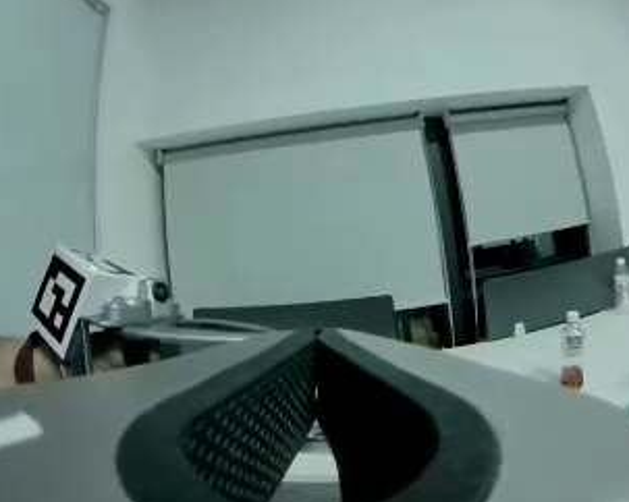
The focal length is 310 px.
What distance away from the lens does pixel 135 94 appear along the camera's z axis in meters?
1.231

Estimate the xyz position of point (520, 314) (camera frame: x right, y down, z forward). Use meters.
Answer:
(0.773, 0.269, 1.091)

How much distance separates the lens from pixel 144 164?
1.309 meters

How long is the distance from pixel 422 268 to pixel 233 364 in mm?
1313

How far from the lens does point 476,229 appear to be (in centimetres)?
132.3

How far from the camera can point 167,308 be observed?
0.263 meters

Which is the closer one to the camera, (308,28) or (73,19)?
(73,19)

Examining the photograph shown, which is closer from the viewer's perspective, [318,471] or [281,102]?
[318,471]

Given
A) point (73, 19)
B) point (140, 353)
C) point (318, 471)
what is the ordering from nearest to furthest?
point (140, 353), point (318, 471), point (73, 19)

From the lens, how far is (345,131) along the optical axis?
1.312 m

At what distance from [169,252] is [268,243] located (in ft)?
1.593

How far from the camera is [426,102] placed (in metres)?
1.165

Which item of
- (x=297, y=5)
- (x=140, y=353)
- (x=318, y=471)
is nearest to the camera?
(x=140, y=353)

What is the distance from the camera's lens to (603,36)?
1.008 m

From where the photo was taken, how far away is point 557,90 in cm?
109.2

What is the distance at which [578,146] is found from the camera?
121.7 cm

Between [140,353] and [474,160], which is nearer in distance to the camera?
[140,353]

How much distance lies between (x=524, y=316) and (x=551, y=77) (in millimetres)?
1046

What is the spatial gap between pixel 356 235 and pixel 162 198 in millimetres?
928

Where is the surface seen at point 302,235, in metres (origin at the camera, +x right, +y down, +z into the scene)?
(-0.054, -0.065, 1.356)

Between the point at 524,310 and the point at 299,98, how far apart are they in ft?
4.011

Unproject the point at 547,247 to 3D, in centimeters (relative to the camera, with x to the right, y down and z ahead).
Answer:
(116.3, 3.1, 138.1)

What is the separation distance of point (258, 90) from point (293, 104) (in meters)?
0.173
